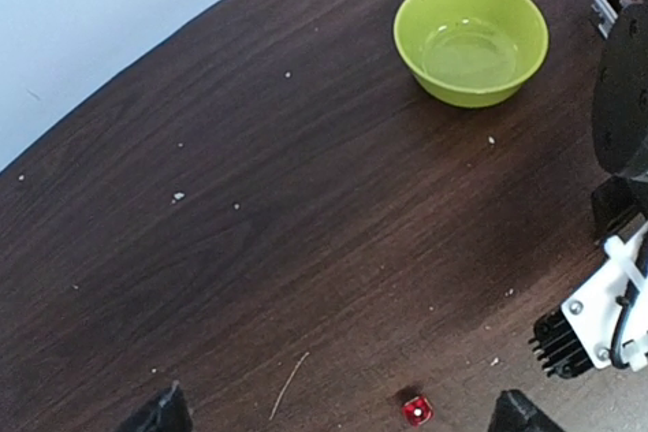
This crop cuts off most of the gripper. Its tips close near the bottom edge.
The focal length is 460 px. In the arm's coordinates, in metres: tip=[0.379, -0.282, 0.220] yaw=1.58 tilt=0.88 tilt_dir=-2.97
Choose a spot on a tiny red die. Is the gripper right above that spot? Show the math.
Tiny red die: at (416, 408)
Going straight down, the gripper lands at: (399, 395)
Offset right in the image ≈ 0.011 m
Offset up in the image ≈ -0.008 m
Image right, in the arm's axes = (cos(yaw), sin(yaw)) = (cos(1.58), sin(1.58)) = (-0.009, 1.000)
Image up, in the arm's axes = (-sin(yaw), cos(yaw)) = (-1.000, -0.009)
Move = offset right × image right + offset up × image up = 0.011 × (-0.009, 1.000) + (-0.008) × (-1.000, -0.009) = (0.008, 0.011) m
New position = tip + move = (0.379, -0.282) + (0.008, 0.011) = (0.387, -0.271) m
Distance to move = √(0.008² + 0.011²) = 0.014 m
Lined up (within 0.02 m)? 0.014 < 0.02, so yes
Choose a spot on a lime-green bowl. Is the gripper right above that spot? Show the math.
Lime-green bowl: at (472, 38)
Going straight down, the gripper lands at: (399, 395)
Offset right in the image ≈ 0.076 m
Offset up in the image ≈ 0.265 m
Image right, in the arm's axes = (cos(yaw), sin(yaw)) = (cos(1.58), sin(1.58)) = (-0.009, 1.000)
Image up, in the arm's axes = (-sin(yaw), cos(yaw)) = (-1.000, -0.009)
Move = offset right × image right + offset up × image up = 0.076 × (-0.009, 1.000) + 0.265 × (-1.000, -0.009) = (-0.266, 0.074) m
New position = tip + move = (0.379, -0.282) + (-0.266, 0.074) = (0.113, -0.208) m
Distance to move = √((-0.266)² + 0.074²) = 0.276 m
Lined up (within 0.02 m)? 0.276 ≥ 0.02, so no
